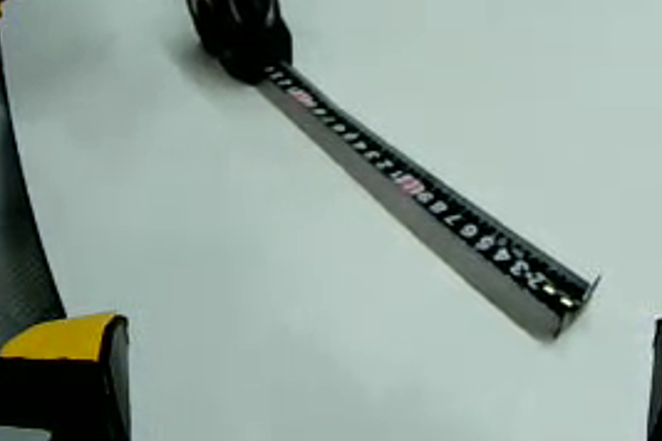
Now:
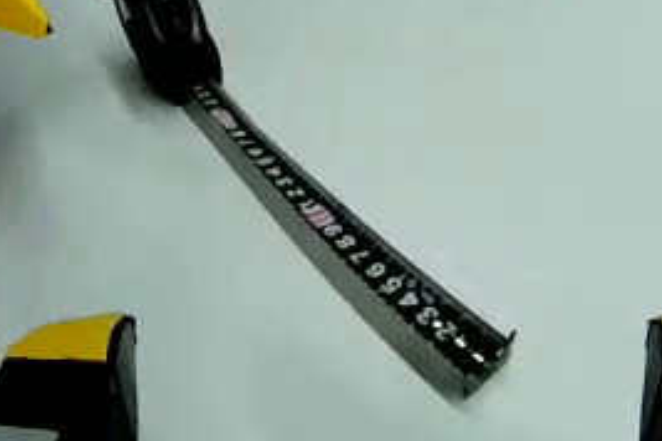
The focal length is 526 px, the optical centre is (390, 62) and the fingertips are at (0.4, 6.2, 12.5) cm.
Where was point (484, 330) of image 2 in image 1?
[570, 278]
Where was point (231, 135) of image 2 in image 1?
[313, 112]
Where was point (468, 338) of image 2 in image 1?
[556, 285]
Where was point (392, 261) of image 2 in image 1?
[483, 223]
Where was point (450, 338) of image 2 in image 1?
[540, 286]
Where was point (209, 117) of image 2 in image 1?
[286, 96]
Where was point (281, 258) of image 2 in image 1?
[374, 224]
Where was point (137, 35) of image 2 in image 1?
[209, 17]
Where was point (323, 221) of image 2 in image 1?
[415, 189]
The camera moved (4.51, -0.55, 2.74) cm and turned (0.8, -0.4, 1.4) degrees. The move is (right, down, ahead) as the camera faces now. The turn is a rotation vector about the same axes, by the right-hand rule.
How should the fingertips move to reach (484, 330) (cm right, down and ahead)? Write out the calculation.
Match in image 1: (570, 278)
Lens distortion: too large to triangulate
Depth: about 17.1 cm
Right of the camera: about 3.4 cm
Down from the camera: about 9.7 cm
From the fingertips = (right, down, depth) - fingertips = (3.4, 9.7, 17.1) - (0.4, 6.2, 12.5) = (3.0, 3.5, 4.6) cm
Between the fingers? no
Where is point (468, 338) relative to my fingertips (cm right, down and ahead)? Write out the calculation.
Match in image 1: (556, 285)
Lens distortion: too large to triangulate
Depth: about 17.0 cm
Right of the camera: about 2.8 cm
Down from the camera: about 9.9 cm
From the fingertips = (right, down, depth) - fingertips = (2.8, 9.9, 17.0) - (0.4, 6.2, 12.5) = (2.4, 3.7, 4.5) cm
Between the fingers? no
